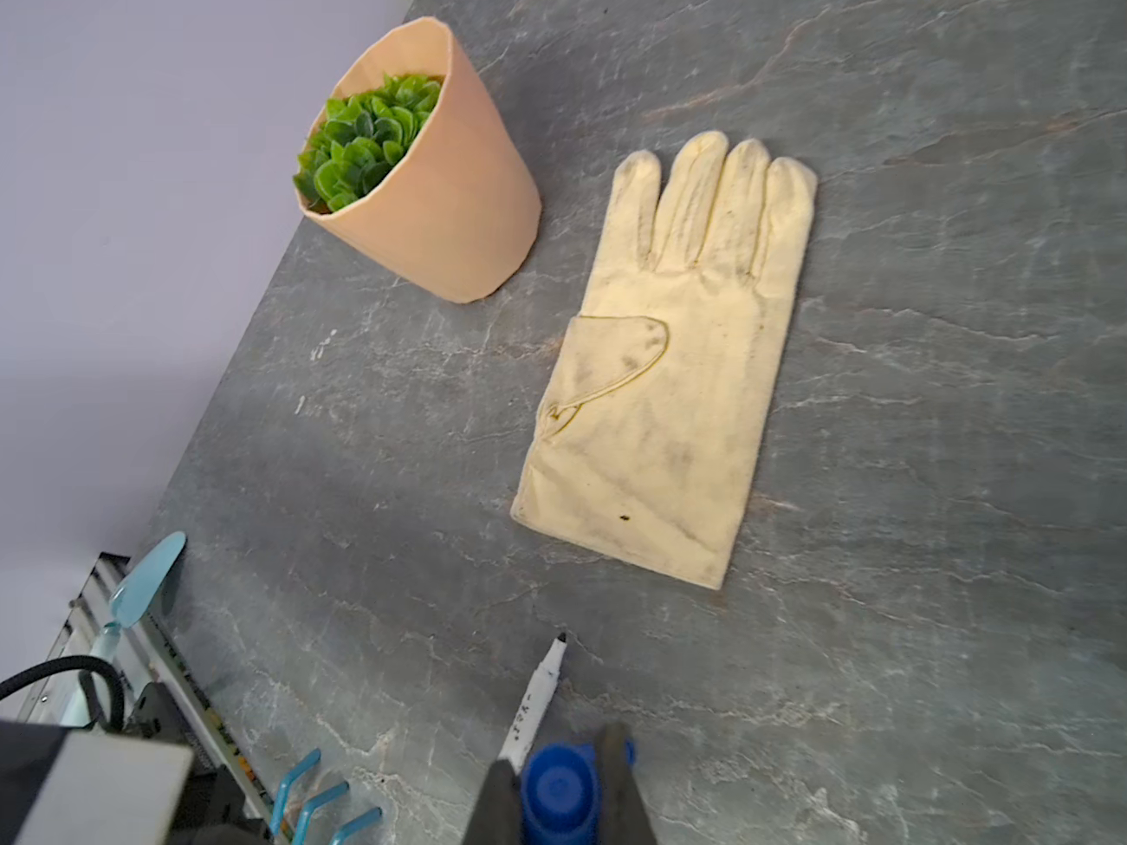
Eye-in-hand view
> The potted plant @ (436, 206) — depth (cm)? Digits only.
34.9
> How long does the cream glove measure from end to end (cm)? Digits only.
23.1
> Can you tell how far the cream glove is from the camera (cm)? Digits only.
32.8
